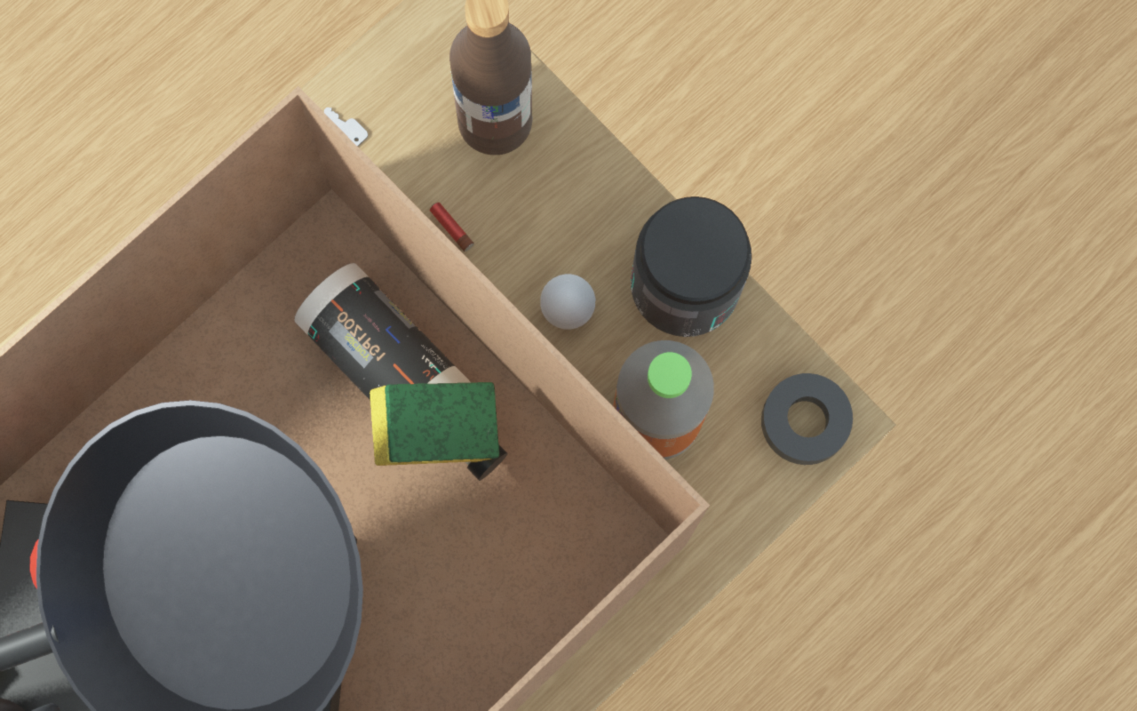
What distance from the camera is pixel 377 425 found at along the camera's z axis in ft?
4.598

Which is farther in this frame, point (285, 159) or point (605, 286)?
point (605, 286)

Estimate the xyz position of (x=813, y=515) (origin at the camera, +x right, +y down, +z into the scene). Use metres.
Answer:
(0.302, 0.197, 2.406)

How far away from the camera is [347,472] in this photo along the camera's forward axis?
4.903ft

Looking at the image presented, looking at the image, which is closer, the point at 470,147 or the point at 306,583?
the point at 306,583

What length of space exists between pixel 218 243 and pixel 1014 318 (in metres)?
1.312

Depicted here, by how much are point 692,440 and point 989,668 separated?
3.399ft

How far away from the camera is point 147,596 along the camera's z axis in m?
1.336

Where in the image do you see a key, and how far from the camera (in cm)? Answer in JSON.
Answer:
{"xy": [348, 127], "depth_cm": 155.3}

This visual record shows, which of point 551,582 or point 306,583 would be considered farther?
point 551,582

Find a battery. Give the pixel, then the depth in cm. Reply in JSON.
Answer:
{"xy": [451, 227], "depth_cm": 153.0}

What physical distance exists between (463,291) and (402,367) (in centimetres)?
8.6

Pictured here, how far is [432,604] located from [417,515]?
0.225 ft

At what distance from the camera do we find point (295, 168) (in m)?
1.442

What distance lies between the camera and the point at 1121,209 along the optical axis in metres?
2.495

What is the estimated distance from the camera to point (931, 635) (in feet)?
7.795

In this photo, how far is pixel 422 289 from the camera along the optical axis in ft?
5.008

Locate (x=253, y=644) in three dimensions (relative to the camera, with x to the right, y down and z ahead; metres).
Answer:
(-0.212, 0.195, 1.313)

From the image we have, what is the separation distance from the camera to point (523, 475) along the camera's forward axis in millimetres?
1496
